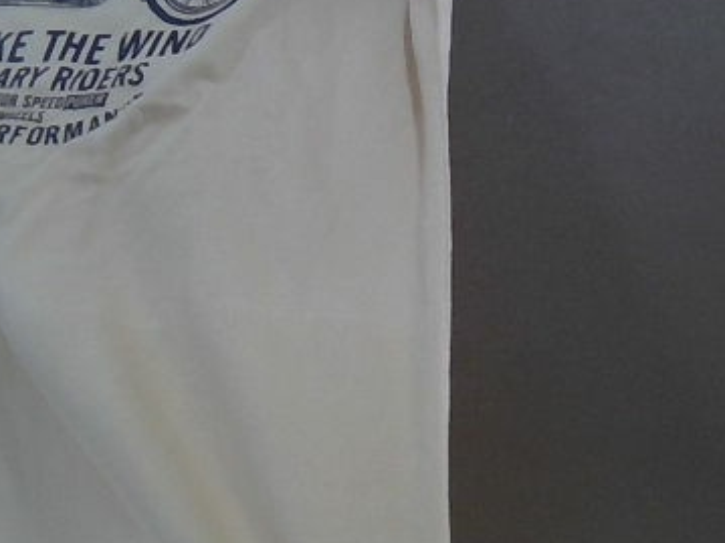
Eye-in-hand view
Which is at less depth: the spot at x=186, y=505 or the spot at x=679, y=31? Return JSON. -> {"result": "spot at x=186, y=505"}
